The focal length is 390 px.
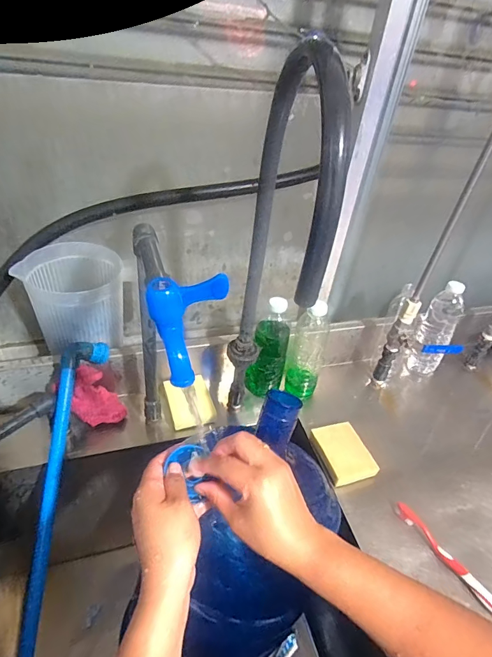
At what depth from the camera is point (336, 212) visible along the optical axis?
290 millimetres

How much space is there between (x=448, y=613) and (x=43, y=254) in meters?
0.677

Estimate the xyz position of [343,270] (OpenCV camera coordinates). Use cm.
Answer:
(20.8, -12.3, 82.2)

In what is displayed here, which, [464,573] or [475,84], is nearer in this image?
[464,573]

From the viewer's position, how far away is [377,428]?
27.84 inches

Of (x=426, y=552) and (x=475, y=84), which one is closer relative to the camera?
(x=426, y=552)

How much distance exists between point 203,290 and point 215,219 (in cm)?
43.7

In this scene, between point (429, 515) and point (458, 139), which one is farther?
point (458, 139)

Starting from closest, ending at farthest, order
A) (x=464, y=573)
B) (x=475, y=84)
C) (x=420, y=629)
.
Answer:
1. (x=420, y=629)
2. (x=464, y=573)
3. (x=475, y=84)

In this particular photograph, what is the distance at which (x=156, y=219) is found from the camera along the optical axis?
68.4 centimetres

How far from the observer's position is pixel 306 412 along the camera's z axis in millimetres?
750

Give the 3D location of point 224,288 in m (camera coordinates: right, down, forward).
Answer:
(-0.017, -0.031, 0.305)

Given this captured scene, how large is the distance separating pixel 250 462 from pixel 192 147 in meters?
0.496

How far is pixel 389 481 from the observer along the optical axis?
0.625 meters

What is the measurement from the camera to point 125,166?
0.611 metres

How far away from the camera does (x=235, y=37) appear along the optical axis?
2.228 feet

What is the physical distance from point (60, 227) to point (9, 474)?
15.40 inches

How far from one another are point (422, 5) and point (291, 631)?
0.943 metres

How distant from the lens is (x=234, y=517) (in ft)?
1.148

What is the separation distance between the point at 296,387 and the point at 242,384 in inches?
4.52

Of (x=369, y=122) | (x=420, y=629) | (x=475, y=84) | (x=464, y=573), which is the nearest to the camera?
(x=420, y=629)

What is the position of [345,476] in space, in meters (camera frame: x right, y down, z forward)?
(0.156, 0.234, 0.609)

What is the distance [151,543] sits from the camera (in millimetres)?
319
